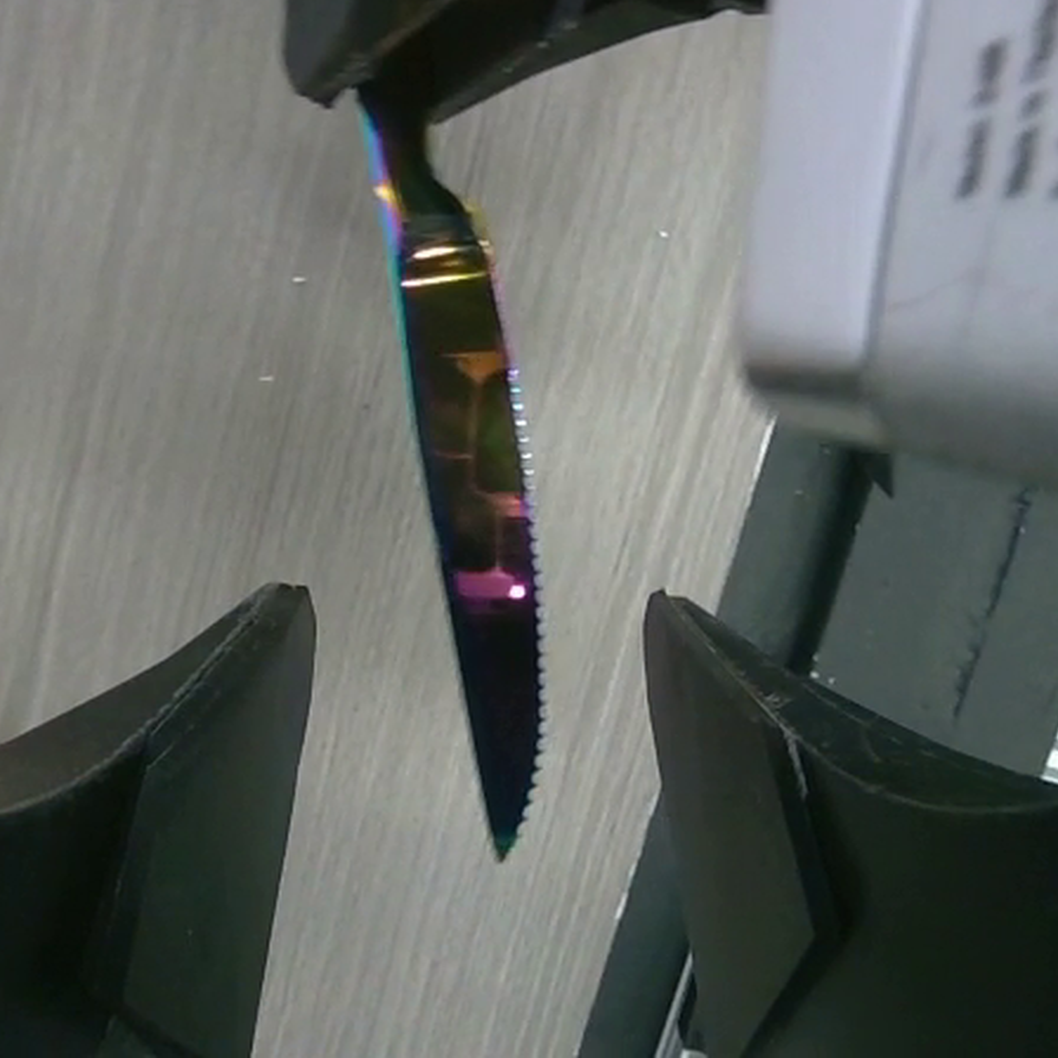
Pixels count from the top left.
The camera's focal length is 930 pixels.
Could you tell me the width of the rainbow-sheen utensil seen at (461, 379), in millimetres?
19
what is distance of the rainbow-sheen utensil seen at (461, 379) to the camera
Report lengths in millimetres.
165
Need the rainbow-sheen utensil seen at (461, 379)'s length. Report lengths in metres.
0.124
